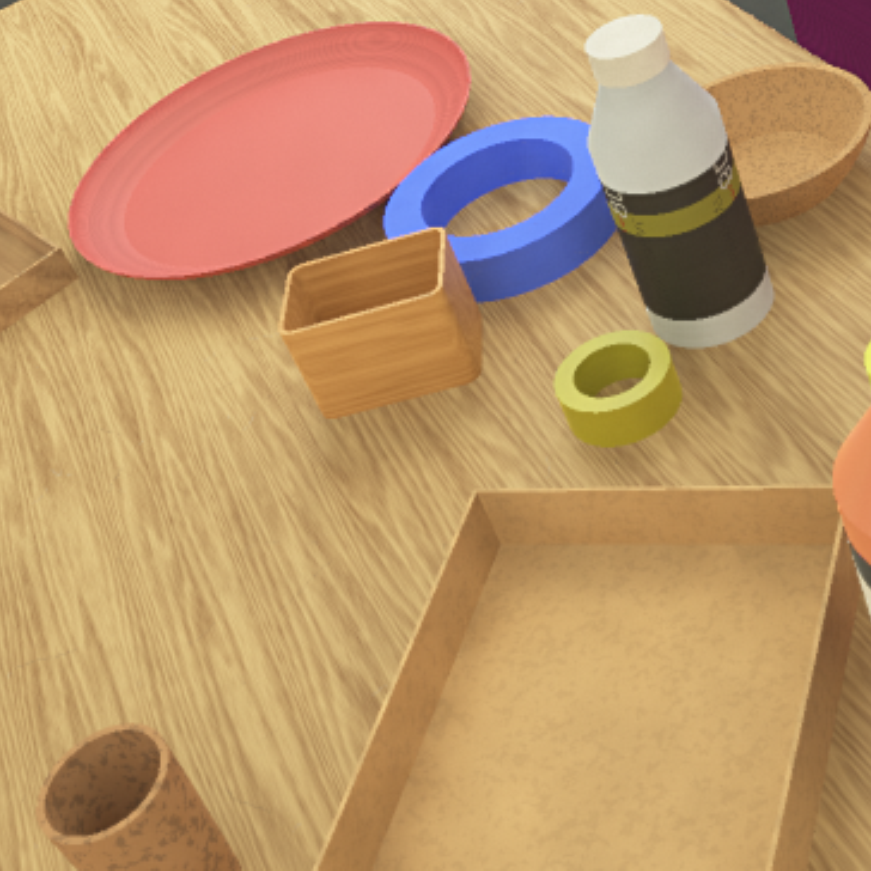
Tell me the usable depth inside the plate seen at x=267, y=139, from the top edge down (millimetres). 15 mm
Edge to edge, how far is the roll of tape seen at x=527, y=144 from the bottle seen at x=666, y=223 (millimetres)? 51 mm
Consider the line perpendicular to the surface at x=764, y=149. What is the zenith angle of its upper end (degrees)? 0°
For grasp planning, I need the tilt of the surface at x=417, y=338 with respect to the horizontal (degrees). 90°
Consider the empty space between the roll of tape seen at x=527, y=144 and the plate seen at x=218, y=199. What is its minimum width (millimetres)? 5 mm
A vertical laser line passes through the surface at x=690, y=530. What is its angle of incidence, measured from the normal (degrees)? 90°
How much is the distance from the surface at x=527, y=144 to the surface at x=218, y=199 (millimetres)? 190 mm
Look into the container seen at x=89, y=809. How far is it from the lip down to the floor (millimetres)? 54 mm
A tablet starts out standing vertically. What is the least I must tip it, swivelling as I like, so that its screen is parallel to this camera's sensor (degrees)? 38°
